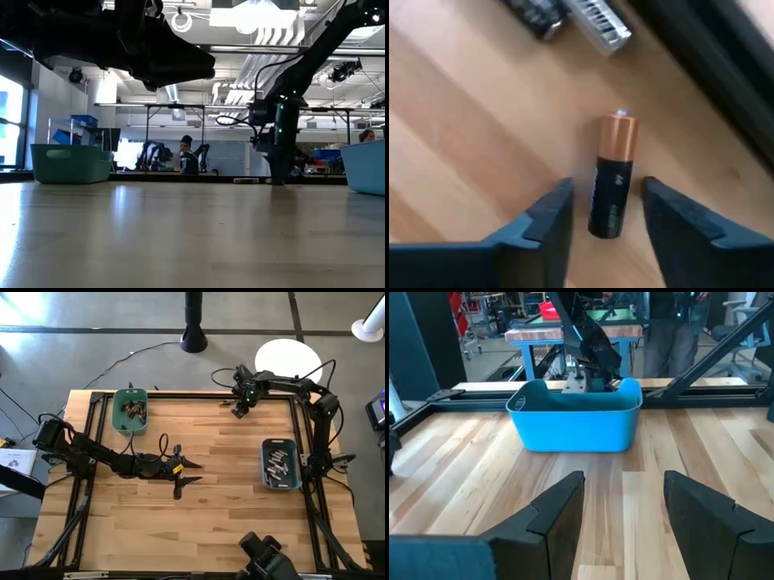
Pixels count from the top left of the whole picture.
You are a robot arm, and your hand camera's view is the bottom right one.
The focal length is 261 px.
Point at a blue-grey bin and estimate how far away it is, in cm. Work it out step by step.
Pixel: (574, 421)
Endpoints: (511, 417), (638, 414)
Size in pixels = √((638 - 511)² + (417 - 414)²) = 127 px
Actual size ≈ 18.2 cm
Distance = focal length × actual size / size in pixels = 261 × 18.2 / 127 = 37.4 cm
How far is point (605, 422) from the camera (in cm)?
36.6
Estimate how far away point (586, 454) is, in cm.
41.0
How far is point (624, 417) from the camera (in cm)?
36.1
